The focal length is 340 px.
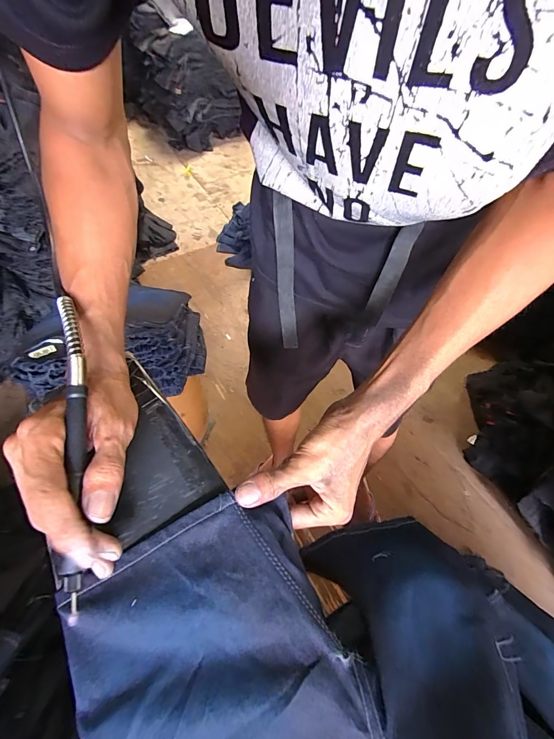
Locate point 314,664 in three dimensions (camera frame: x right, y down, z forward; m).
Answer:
(0.025, 0.192, 0.222)

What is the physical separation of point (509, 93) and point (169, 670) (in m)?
0.391

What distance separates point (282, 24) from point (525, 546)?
4.701 ft

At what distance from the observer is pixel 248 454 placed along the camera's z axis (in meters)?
1.290

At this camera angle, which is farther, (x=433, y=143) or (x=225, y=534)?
(x=225, y=534)

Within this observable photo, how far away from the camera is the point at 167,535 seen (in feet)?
0.868

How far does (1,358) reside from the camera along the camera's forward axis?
1342mm

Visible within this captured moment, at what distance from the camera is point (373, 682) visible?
224 mm

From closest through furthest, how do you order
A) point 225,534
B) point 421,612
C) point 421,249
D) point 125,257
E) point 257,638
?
point 257,638
point 225,534
point 421,612
point 125,257
point 421,249

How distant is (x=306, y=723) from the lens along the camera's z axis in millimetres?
209

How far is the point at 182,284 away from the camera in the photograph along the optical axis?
1.814 meters

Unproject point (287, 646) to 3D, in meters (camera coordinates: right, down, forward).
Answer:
(0.007, 0.186, 0.229)

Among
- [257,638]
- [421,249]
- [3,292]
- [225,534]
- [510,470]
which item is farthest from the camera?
[3,292]

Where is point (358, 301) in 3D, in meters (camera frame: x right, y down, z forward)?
(0.114, -0.094, 0.475)

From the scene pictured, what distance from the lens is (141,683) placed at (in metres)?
0.221

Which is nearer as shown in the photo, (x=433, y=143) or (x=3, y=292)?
(x=433, y=143)

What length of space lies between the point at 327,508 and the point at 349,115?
0.935ft

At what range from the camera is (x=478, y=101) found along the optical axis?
180mm

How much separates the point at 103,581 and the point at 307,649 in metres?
0.152

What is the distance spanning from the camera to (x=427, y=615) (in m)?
0.292

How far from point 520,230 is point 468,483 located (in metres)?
1.186

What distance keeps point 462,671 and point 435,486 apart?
1.067m

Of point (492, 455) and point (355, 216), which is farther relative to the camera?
point (492, 455)
